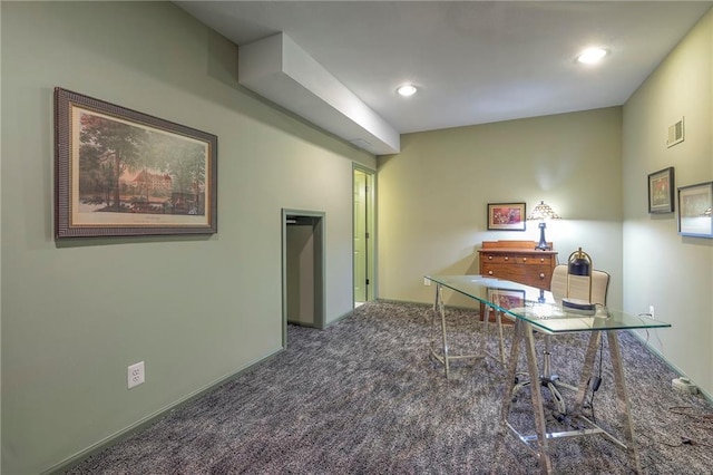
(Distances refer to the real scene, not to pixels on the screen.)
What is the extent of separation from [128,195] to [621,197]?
197 inches

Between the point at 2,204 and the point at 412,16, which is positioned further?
the point at 412,16

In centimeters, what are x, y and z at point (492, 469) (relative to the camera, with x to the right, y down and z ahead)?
(68, 115, 156)

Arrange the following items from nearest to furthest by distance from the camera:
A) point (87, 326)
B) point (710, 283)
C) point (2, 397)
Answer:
point (2, 397)
point (87, 326)
point (710, 283)

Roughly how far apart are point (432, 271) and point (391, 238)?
32.9 inches

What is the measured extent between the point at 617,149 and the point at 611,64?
1.46m

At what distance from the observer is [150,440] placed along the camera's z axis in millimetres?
1792

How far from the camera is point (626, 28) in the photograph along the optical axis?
2.30m

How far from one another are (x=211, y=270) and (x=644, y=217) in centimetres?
412

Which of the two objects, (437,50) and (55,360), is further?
(437,50)

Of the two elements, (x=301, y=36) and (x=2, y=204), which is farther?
(x=301, y=36)

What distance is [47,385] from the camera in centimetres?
150

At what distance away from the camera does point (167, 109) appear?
2.03 m

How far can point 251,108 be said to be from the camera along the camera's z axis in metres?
2.69

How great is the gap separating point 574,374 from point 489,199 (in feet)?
8.26

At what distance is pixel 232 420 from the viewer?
6.50 ft

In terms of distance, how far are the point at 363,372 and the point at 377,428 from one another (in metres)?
0.73

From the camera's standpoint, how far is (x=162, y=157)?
1.98 metres

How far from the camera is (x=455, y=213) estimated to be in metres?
4.67

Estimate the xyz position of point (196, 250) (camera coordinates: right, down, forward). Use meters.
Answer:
(-1.14, 0.09, 2.25)

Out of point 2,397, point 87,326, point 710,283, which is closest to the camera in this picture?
point 2,397

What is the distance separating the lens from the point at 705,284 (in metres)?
2.17

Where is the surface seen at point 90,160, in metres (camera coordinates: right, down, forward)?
(-1.37, -0.40, 1.62)
